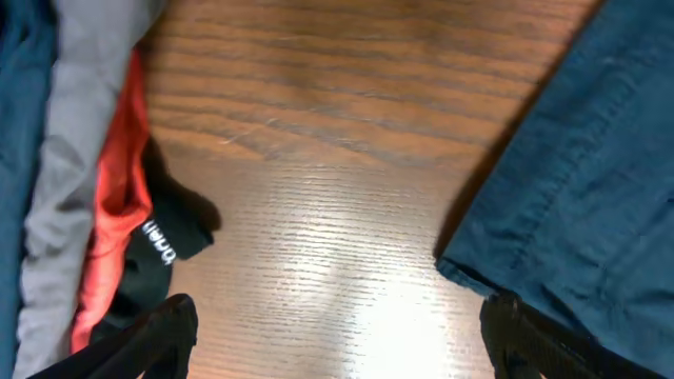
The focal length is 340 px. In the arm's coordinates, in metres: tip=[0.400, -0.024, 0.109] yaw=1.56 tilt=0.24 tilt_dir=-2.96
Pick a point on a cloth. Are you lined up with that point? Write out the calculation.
Cloth: pixel (562, 238)
Spot straight below the gripper: (347, 201)
Offset right in the picture ~ 0.133 m
Offset up in the picture ~ -0.020 m
Picture right, in the arm's axes = (cos(yaw), sin(yaw)) = (cos(1.56), sin(1.56)) = (0.011, 1.000)
Picture up, in the arm's axes = (-sin(yaw), cos(yaw)) = (-1.000, 0.011)
Move = offset right * picture right + offset up * picture up = 0.133 * (0.011, 1.000) + (-0.020) * (-1.000, 0.011) = (0.021, 0.133) m
New position = tip + move = (0.400, -0.024) + (0.021, 0.133) = (0.421, 0.109) m
Distance to move = sqrt(0.021**2 + 0.133**2) = 0.135 m
Lined up (within 0.02 m)? 0.135 >= 0.02, so no
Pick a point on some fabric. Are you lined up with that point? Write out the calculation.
Fabric: pixel (122, 203)
Spot straight below the gripper: (347, 201)
Offset right in the picture ~ -0.121 m
Offset up in the picture ~ 0.005 m
Picture right, in the arm's axes = (cos(yaw), sin(yaw)) = (cos(1.56), sin(1.56)) = (0.011, 1.000)
Picture up, in the arm's axes = (-sin(yaw), cos(yaw)) = (-1.000, 0.011)
Move = offset right * picture right + offset up * picture up = -0.121 * (0.011, 1.000) + 0.005 * (-1.000, 0.011) = (-0.006, -0.121) m
New position = tip + move = (0.400, -0.024) + (-0.006, -0.121) = (0.394, -0.145) m
Distance to move = sqrt((-0.006)**2 + (-0.121)**2) = 0.121 m
Lined up (within 0.02 m)? 0.121 >= 0.02, so no
